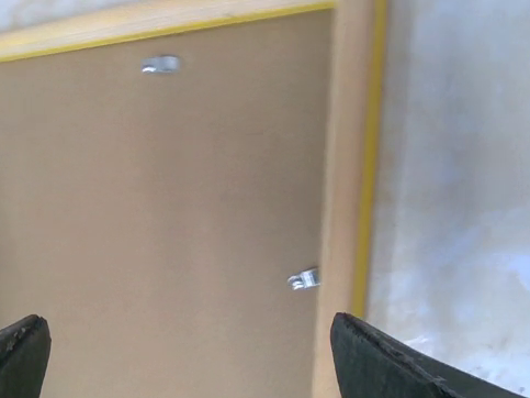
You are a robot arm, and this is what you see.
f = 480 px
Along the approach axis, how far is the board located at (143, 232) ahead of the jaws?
11.4 cm
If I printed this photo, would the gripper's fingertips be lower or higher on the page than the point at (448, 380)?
higher
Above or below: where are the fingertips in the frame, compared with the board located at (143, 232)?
below
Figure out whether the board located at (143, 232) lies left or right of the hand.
left
